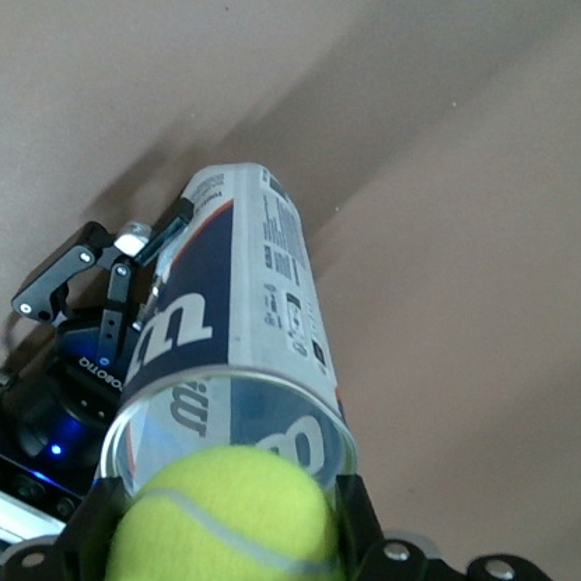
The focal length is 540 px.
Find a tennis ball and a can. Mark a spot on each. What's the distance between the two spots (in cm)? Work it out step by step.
Tennis ball: at (226, 542), depth ≈ 11.8 cm
Can: at (231, 364), depth ≈ 15.4 cm
Offset in the image plane ≈ 3.5 cm
Depth offset = 15.4 - 11.8 = 3.6 cm
Distance = sqrt(offset in the image plane^2 + depth offset^2) = sqrt(3.5^2 + 3.6^2) = 5.0 cm
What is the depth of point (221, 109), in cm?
30.5
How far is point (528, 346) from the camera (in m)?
0.409
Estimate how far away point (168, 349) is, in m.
0.165
